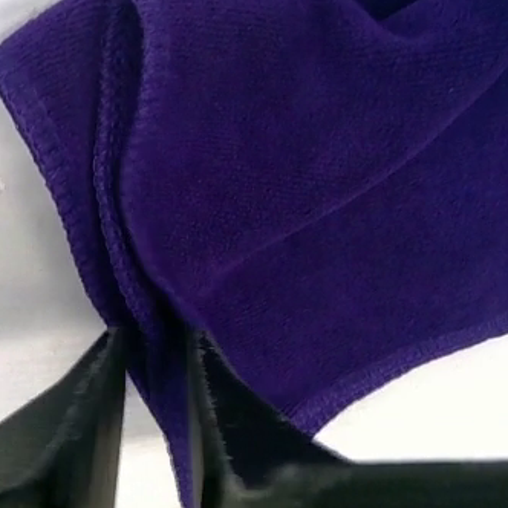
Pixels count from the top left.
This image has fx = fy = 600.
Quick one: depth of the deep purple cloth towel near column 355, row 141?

152 mm

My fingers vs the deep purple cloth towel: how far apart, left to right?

right 50 mm

